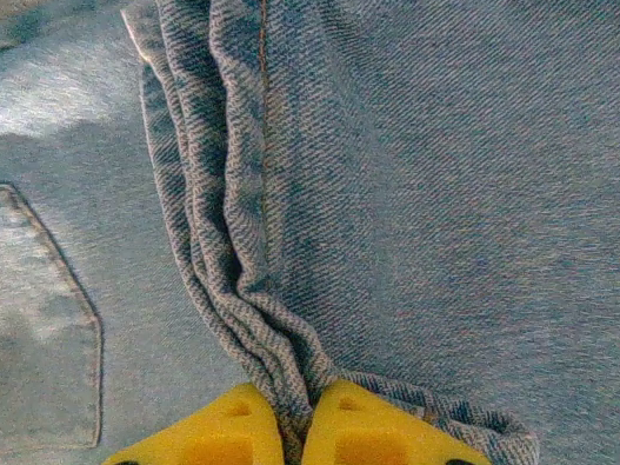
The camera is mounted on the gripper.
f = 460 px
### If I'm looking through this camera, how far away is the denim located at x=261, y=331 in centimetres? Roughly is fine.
That's 9 cm.

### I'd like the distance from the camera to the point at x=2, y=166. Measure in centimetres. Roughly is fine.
Estimated at 19 cm.

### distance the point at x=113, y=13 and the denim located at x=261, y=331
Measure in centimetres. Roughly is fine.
Best guess: 16 cm.

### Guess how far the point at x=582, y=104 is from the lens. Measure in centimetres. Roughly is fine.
Estimated at 15 cm.

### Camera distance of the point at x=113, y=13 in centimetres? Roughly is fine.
Roughly 19 cm from the viewpoint.

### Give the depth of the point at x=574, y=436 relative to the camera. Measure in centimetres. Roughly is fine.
It's roughly 16 cm from the lens.

